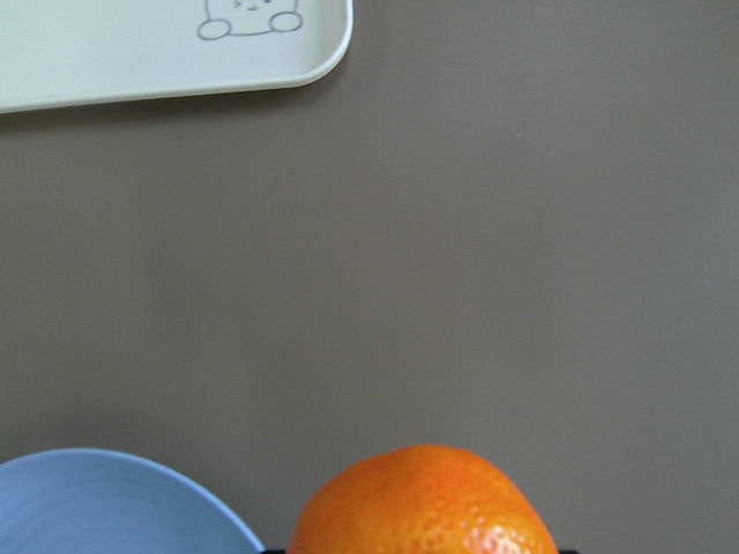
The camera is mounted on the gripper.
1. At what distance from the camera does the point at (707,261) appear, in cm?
About 26 cm
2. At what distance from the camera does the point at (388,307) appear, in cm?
About 28 cm
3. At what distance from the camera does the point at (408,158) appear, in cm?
About 28 cm
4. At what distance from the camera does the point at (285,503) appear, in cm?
About 27 cm
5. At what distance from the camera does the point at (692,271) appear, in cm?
About 26 cm
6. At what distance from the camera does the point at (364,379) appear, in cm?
About 27 cm
